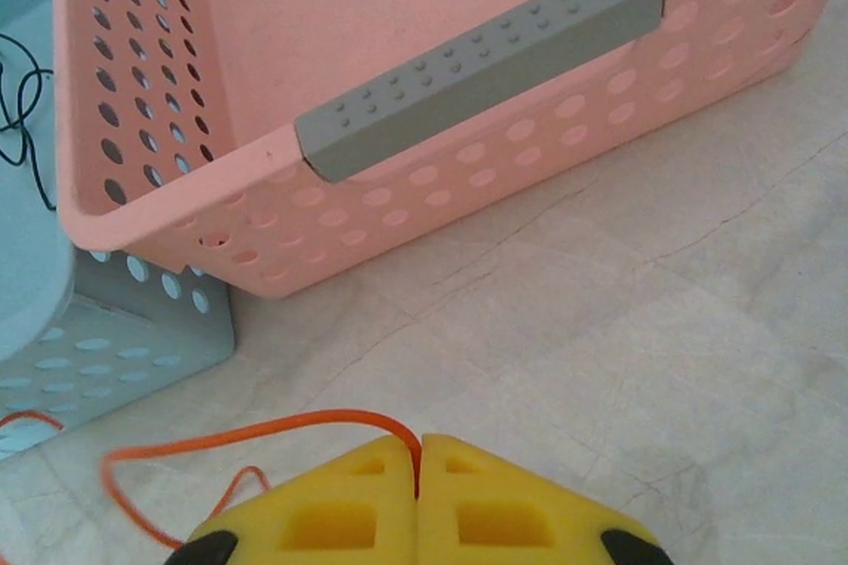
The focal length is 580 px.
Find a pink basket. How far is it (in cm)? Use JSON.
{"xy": [228, 18], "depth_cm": 27.8}
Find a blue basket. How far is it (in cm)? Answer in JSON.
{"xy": [74, 335], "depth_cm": 15.4}
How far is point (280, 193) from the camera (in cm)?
14.2
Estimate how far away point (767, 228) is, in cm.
16.5
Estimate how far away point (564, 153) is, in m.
0.177
